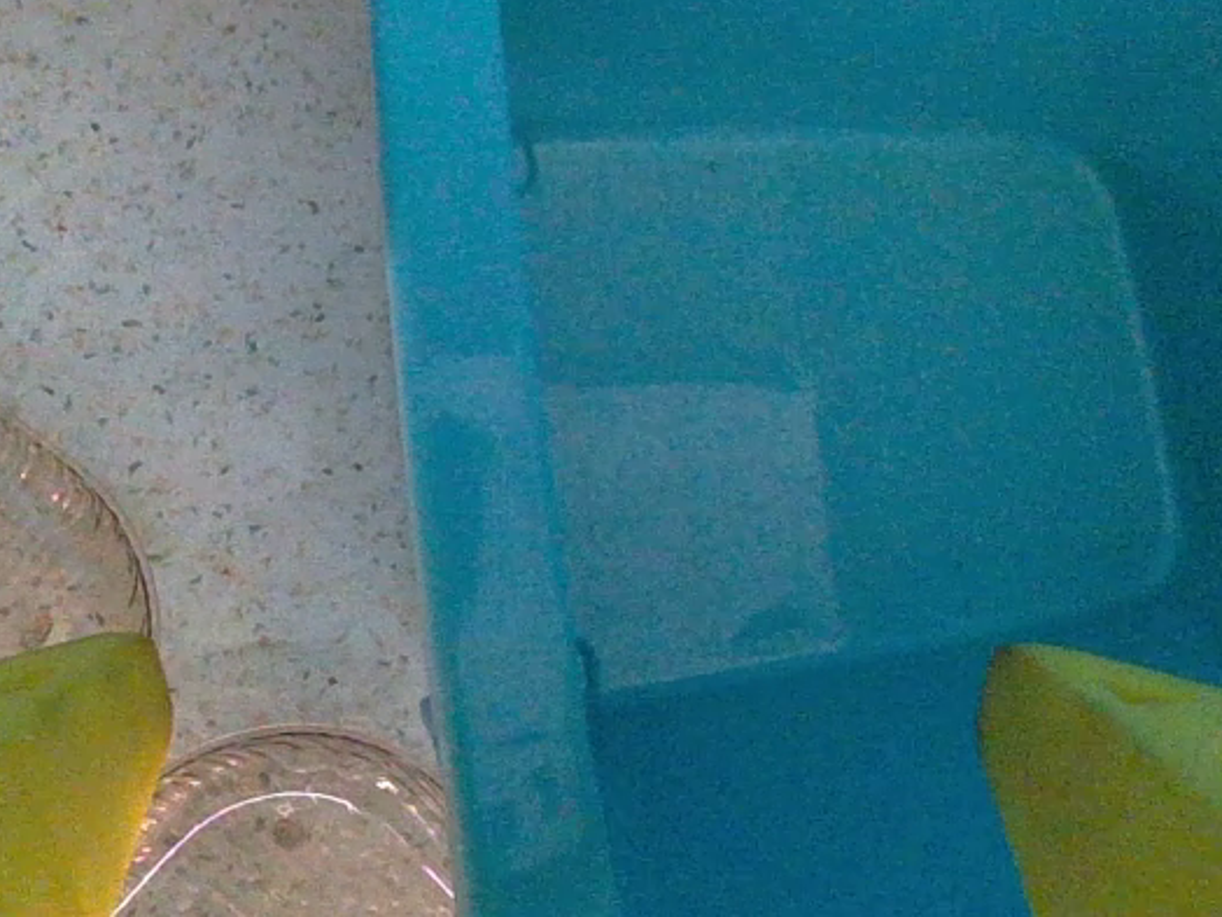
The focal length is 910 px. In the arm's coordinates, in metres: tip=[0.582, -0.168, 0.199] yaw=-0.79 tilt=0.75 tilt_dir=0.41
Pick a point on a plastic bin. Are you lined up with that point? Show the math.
Plastic bin: at (845, 145)
Where the gripper would land if lowered straight down: (569, 689)
Error right in the picture ≈ 0.158 m
Error up in the picture ≈ 0.156 m
Picture right, in the arm's axes = (cos(yaw), sin(yaw)) = (cos(-0.79), sin(-0.79)) = (0.704, -0.710)
Picture up, in the arm's axes = (-sin(yaw), cos(yaw)) = (0.710, 0.704)
Move = error right · picture right + error up · picture up = 0.158 · (0.704, -0.710) + 0.156 · (0.710, 0.704) = (0.222, -0.002) m
Target = tip + move = (0.582, -0.168) + (0.222, -0.002) = (0.804, -0.170) m
Distance to move = √(0.222² + (-0.002)²) = 0.222 m
Lined up (within 0.02 m)? 0.222 ≥ 0.02, so no
